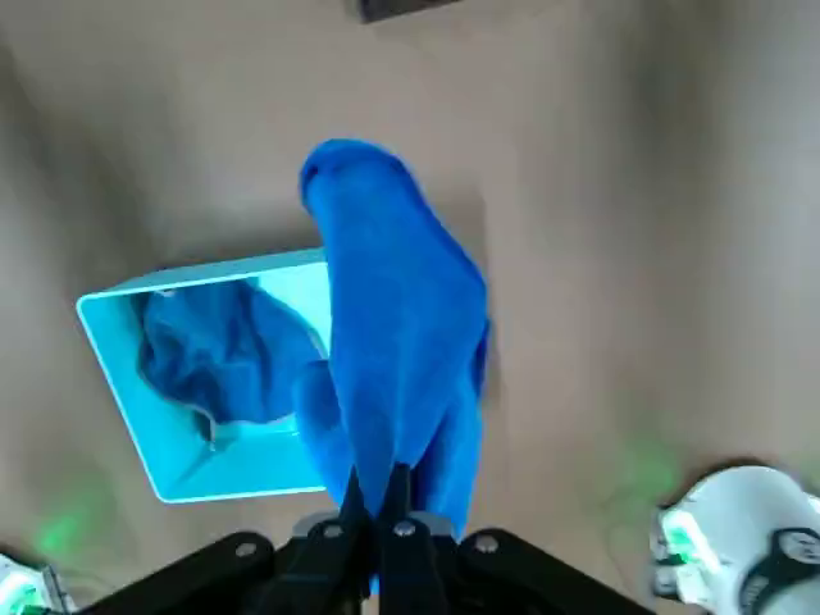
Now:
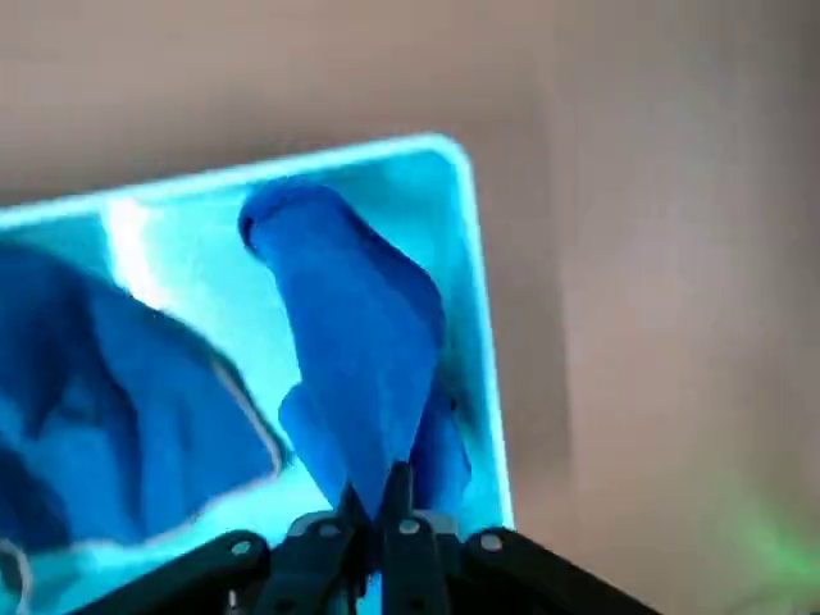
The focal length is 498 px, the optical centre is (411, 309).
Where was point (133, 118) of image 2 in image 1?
[278, 213]
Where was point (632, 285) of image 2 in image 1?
[535, 306]
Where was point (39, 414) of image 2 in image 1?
[229, 352]
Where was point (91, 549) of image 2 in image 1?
[240, 424]
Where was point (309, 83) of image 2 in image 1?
hidden
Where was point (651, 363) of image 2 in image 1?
[547, 350]
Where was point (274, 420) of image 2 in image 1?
hidden
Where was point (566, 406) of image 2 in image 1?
[498, 370]
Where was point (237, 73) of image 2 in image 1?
hidden
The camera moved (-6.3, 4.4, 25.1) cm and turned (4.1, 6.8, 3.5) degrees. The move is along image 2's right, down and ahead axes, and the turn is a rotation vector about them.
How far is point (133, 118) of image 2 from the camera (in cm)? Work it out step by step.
In image 1: (278, 213)
Lens distortion: small
Corrected for the turn = (278, 213) rotated by (-4.1, -6.8, -3.5) degrees = (209, 257)
Parallax in y = 257 - 118 = 139 px
Pixels from centre = 257 - 309 = -52 px
Depth = (focal length × move down - pixels from centre × move ahead) / parallax = (498 × 4.4 - (-52) × 25.1) / 139 = (2191.2 - (-1305.2)) / 139 = 3496.4 / 139 = 25.2 cm
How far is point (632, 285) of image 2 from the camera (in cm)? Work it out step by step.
In image 1: (535, 306)
Lens distortion: small
Corrected for the turn = (535, 306) rotated by (-4.1, -6.8, -3.5) degrees = (475, 336)
Parallax in x = 475 - 632 = -157 px
Pixels from centre = 475 - 411 = 64 px
Depth = (focal length × move right - pixels from centre × move ahead) / parallax = (498 × (-6.3) - 64 × 25.1) / (-157) = (-3137.4 - 1606.4) / (-157) = -4743.8 / (-157) = 30.2 cm
